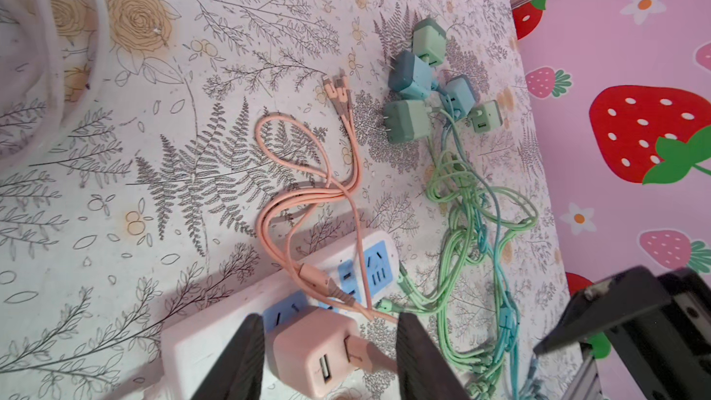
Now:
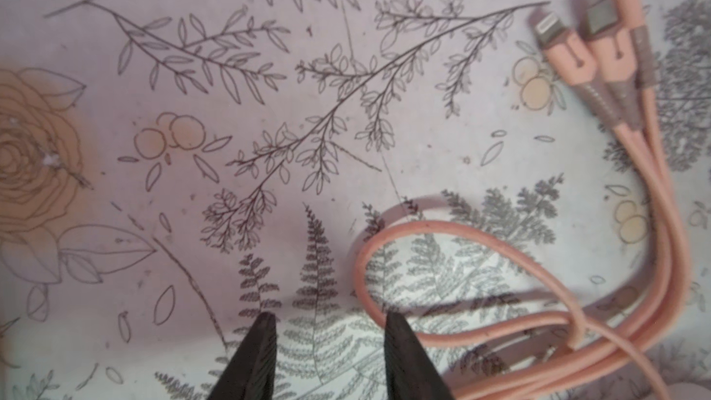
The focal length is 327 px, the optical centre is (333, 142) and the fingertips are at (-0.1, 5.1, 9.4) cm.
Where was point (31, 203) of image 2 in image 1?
[141, 40]
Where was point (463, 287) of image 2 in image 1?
[292, 154]
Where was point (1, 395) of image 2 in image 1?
[73, 110]
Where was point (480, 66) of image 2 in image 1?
[306, 81]
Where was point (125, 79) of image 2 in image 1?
[195, 22]
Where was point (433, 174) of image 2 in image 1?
[288, 107]
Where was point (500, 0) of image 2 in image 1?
[313, 66]
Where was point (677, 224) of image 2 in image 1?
[360, 163]
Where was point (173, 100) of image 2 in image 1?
[209, 38]
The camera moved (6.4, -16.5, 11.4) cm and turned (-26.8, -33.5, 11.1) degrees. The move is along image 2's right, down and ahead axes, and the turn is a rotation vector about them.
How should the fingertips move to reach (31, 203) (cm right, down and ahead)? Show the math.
In image 1: (141, 40)
Lens distortion: small
Corrected for the turn = (141, 40) rotated by (26.8, 33.5, -11.1) degrees = (302, -106)
Disparity in y = -106 - 203 = -309 px
Pixels from centre = -106 - 142 = -248 px
Depth = (focal length * move down - pixels from centre * move ahead) / disparity = (327 * (-16.5) - (-248) * 11.4) / (-309) = (-5395.5 - (-2827.2)) / (-309) = -2568.3 / (-309) = 8.3 cm
Right of the camera: about -7.7 cm
Down from the camera: about 1.4 cm
Offset = (right, down, depth) - fingertips = (-7.7, 1.4, 8.3) - (-0.1, 5.1, 9.4) = (-7.6, -3.7, -1.1) cm
Between the fingers? no
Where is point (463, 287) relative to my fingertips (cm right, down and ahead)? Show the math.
In image 1: (292, 154)
Lens distortion: small
Corrected for the turn = (292, 154) rotated by (26.8, 33.5, -11.1) degrees = (490, -33)
Disparity in y = -33 - 287 = -320 px
Pixels from centre = -33 - 142 = -175 px
Depth = (focal length * move down - pixels from centre * move ahead) / disparity = (327 * (-16.5) - (-175) * 11.4) / (-320) = (-5395.5 - (-1995)) / (-320) = -3400.5 / (-320) = 10.6 cm
Right of the camera: about 4.2 cm
Down from the camera: about 4.4 cm
Offset = (right, down, depth) - fingertips = (4.2, 4.4, 10.6) - (-0.1, 5.1, 9.4) = (4.3, -0.7, 1.2) cm
Between the fingers? maybe
